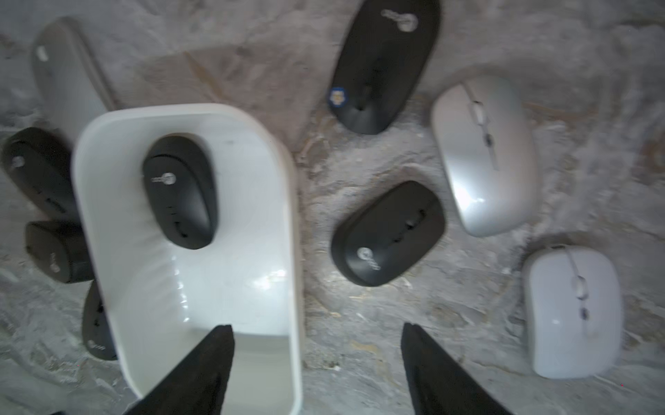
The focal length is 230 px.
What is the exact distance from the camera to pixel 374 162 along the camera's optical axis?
19.8cm

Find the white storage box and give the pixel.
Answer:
[180,109]

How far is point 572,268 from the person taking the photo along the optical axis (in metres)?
0.17

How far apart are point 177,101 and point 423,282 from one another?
0.27m

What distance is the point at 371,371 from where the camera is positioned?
24.1cm

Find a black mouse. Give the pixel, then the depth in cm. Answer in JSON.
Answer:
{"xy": [180, 194], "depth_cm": 19.7}

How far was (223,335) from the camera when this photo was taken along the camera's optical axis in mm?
86

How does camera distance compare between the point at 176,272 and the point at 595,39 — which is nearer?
the point at 595,39

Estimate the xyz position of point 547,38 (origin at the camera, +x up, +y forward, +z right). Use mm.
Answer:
(107, 161, 159)

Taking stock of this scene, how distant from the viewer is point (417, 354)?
0.08m

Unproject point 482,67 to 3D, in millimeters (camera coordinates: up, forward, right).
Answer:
(94, 171, 121)

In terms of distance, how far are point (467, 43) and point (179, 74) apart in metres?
0.24

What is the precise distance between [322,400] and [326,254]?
0.16 meters

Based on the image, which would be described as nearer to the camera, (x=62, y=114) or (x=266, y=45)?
(x=266, y=45)

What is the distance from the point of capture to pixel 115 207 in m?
0.18

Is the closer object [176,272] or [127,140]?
[127,140]

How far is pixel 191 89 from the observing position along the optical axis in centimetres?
20.9

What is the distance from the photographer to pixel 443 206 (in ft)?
0.65

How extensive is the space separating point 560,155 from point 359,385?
265mm
